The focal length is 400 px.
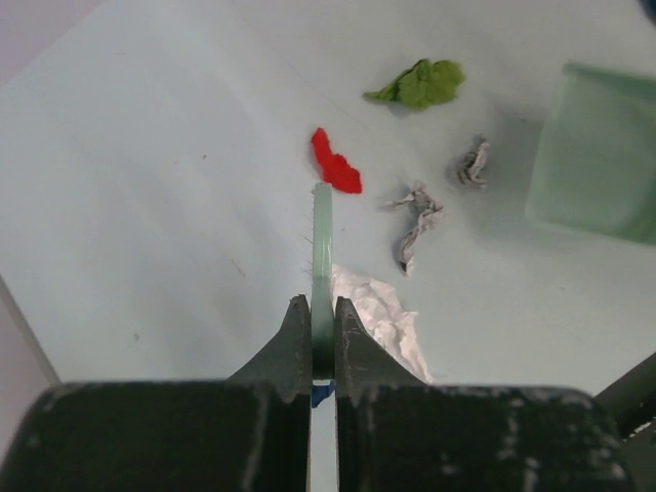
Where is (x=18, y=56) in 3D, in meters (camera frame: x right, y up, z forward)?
(-0.384, 0.236, 0.489)

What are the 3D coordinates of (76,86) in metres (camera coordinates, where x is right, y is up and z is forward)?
(-0.314, 0.200, 0.488)

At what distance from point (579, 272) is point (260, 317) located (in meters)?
0.32

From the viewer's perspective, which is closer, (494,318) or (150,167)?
(494,318)

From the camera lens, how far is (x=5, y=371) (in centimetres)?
45.4

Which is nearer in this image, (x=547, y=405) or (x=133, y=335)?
(x=547, y=405)

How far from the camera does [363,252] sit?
1.376ft

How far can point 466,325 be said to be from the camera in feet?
1.31

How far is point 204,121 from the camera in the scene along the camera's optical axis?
46.0 centimetres

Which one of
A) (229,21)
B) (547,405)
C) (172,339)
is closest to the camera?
(547,405)

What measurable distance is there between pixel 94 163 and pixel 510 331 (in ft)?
1.64

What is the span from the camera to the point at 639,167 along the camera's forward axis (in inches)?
13.84

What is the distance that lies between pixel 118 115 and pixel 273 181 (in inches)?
8.38

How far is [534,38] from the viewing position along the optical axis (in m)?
0.42

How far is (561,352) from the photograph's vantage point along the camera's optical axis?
384 millimetres

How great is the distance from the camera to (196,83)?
1.531ft

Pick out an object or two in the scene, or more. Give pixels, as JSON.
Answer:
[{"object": "brush", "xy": [323, 231]}]

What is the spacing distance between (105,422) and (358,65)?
46.3cm
